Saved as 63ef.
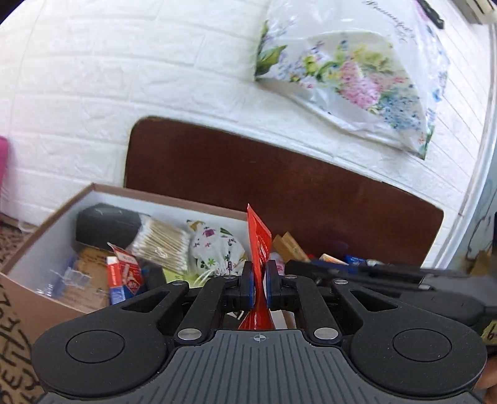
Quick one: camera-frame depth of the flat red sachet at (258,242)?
15.9 cm
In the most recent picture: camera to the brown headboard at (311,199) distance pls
43.9 cm
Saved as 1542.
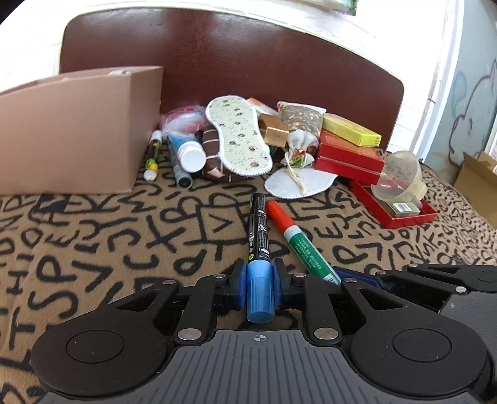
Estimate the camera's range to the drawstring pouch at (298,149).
31.2 cm
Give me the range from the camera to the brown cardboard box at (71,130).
15.1 cm
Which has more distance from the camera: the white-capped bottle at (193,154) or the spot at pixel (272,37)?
the spot at pixel (272,37)
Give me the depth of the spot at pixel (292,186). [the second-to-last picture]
42.0 cm
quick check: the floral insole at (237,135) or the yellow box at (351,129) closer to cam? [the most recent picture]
the floral insole
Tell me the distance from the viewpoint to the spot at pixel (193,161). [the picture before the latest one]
36.4 cm
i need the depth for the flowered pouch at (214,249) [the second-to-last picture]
29.5 cm
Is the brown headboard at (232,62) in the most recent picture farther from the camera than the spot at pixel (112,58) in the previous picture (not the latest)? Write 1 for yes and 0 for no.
1
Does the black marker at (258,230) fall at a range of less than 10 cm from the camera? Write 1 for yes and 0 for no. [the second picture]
0
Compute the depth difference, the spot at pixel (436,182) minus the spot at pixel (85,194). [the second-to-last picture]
25.8 cm
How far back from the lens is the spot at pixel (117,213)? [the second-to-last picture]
31.3 cm
